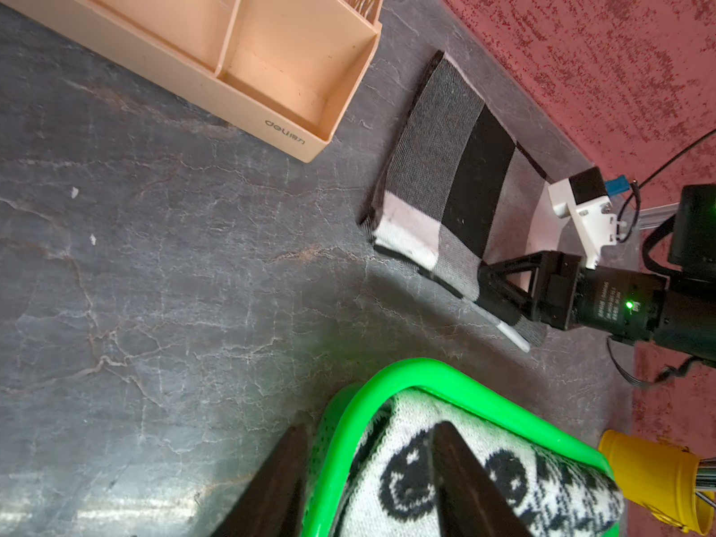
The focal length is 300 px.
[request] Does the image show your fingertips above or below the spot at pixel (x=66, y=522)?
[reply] Above.
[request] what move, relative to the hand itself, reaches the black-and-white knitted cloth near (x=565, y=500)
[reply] 0.180 metres to the right / 0.217 metres down / 0.093 metres forward.
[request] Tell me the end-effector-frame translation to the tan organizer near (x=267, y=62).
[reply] 0.085 metres to the left / 0.117 metres up / 0.232 metres forward.
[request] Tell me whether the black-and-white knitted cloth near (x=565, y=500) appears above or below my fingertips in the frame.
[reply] Below.
